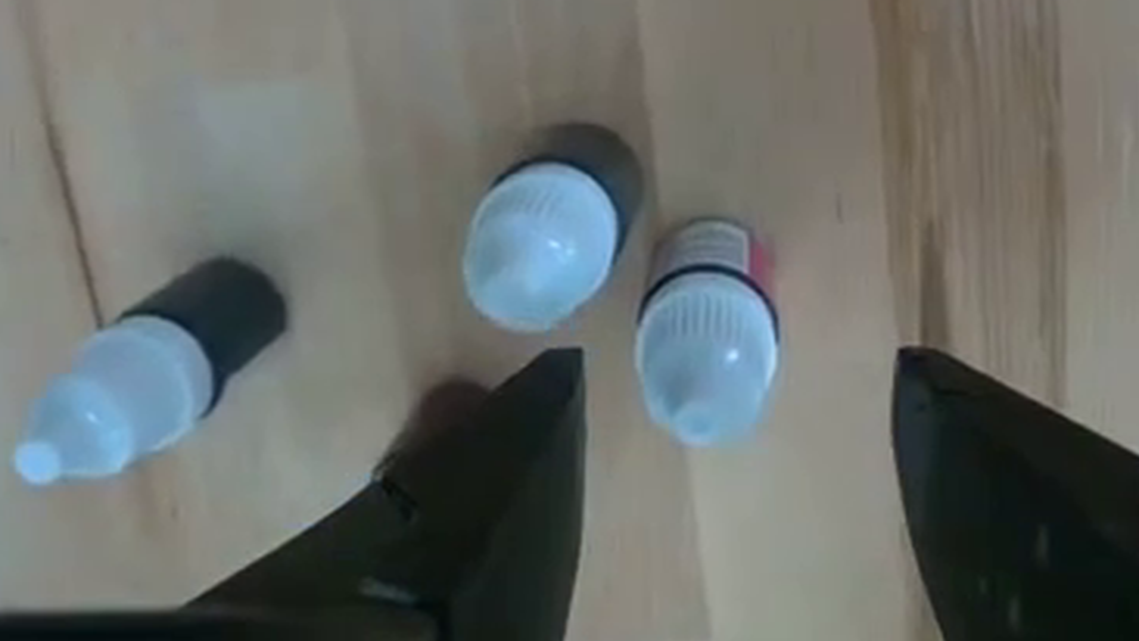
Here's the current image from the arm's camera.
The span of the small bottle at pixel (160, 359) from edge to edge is 1.7 cm.
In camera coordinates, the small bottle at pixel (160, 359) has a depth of 13.3 cm.
